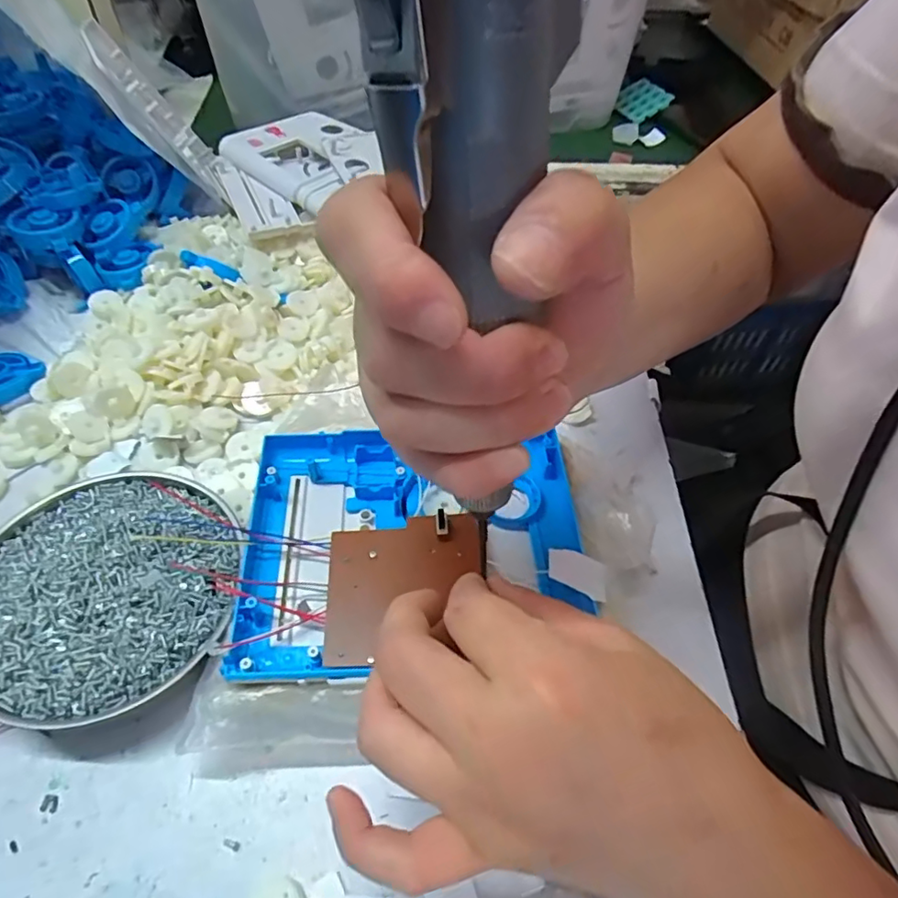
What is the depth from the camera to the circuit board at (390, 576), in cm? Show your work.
Edges: (329, 573), (484, 573)
True size across the line of sight: about 7.3 cm
Apparent size = 484 - 329 = 155 px
Focal length: about 570 px
Distance = focal length * true size / apparent size = 570 * 7.3 / 155 = 26.8 cm
